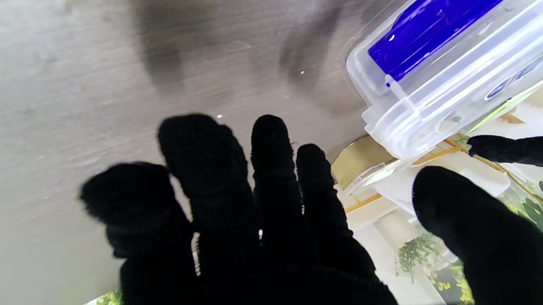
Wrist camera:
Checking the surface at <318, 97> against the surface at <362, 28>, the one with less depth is the surface at <362, 28>.
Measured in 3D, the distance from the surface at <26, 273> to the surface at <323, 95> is 34 cm.
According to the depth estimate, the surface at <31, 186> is 14 cm from the camera.
